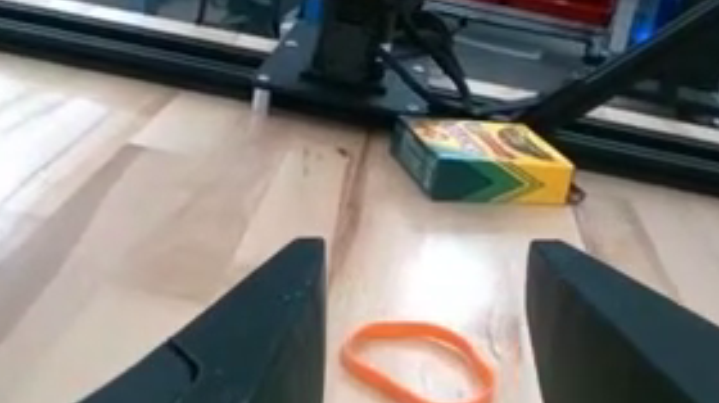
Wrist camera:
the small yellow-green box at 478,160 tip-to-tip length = 114 millimetres
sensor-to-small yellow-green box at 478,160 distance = 508 millimetres
